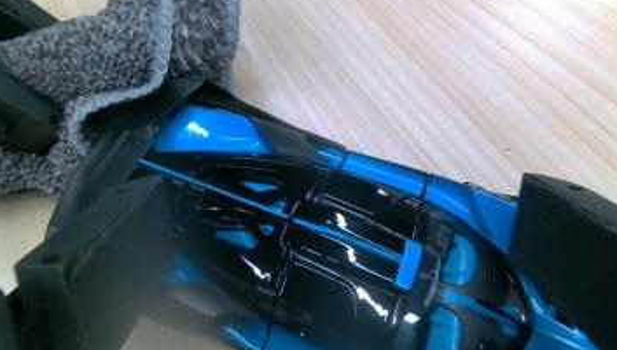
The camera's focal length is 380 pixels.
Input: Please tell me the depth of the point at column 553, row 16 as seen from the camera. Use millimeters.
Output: 169 millimeters
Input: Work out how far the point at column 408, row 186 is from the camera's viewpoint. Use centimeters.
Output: 10.2 centimeters
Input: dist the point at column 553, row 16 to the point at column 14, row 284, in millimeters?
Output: 234 millimeters
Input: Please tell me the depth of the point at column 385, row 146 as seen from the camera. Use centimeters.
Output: 14.0 centimeters
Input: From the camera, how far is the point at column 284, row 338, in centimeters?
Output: 8.5 centimeters
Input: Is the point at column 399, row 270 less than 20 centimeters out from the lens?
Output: yes
